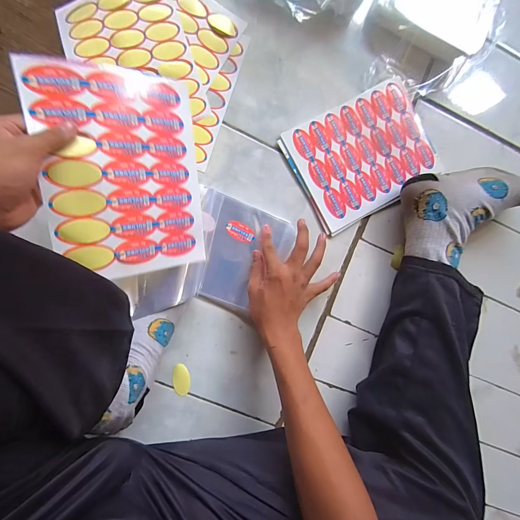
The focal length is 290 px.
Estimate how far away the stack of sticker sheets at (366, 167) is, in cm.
48.5
